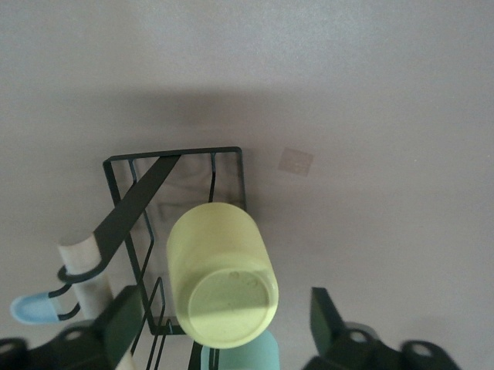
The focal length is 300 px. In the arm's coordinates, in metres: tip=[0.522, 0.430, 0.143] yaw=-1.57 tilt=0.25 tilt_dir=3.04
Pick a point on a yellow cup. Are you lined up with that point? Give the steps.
Yellow cup: at (220, 277)
Where the gripper would land: (229, 294)
Offset right in the picture ≈ -0.004 m
Offset up in the picture ≈ 0.012 m
Picture right, in the arm's axes = (cos(yaw), sin(yaw)) = (cos(-1.57), sin(-1.57)) = (0.001, -1.000)
Picture up, in the arm's axes = (-sin(yaw), cos(yaw)) = (1.000, 0.001)
Move = offset right × picture right + offset up × picture up = -0.004 × (0.001, -1.000) + 0.012 × (1.000, 0.001) = (0.012, 0.004) m
New position = tip + move = (0.522, 0.430) + (0.012, 0.004) = (0.534, 0.434) m
Length of the move = √(0.012² + 0.004²) = 0.013 m
Lined up (within 0.02 m)? 0.013 < 0.02, so yes
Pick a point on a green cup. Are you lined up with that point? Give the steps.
Green cup: at (241, 357)
Where the gripper would land: (229, 294)
Offset right in the picture ≈ 0.002 m
Offset up in the picture ≈ -0.107 m
Picture right, in the arm's axes = (cos(yaw), sin(yaw)) = (cos(-1.57), sin(-1.57)) = (0.001, -1.000)
Picture up, in the arm's axes = (-sin(yaw), cos(yaw)) = (1.000, 0.001)
Move = offset right × picture right + offset up × picture up = 0.002 × (0.001, -1.000) + (-0.107) × (1.000, 0.001) = (-0.107, -0.002) m
New position = tip + move = (0.522, 0.430) + (-0.107, -0.002) = (0.415, 0.428) m
Length of the move = √((-0.107)² + (-0.002)²) = 0.107 m
Lined up (within 0.02 m)? 0.107 ≥ 0.02, so no
